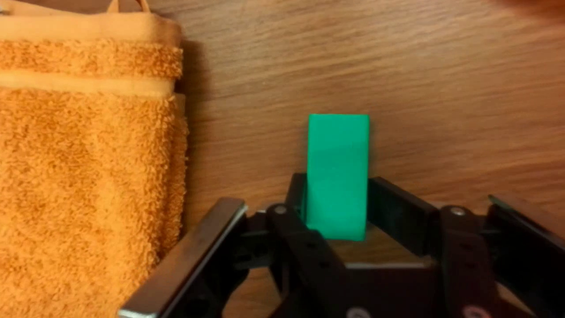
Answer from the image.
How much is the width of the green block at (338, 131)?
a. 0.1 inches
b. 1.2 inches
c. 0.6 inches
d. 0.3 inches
b. 1.2 inches

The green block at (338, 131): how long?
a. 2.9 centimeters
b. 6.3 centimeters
b. 6.3 centimeters

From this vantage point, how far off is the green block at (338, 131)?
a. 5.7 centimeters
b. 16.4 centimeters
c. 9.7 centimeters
b. 16.4 centimeters

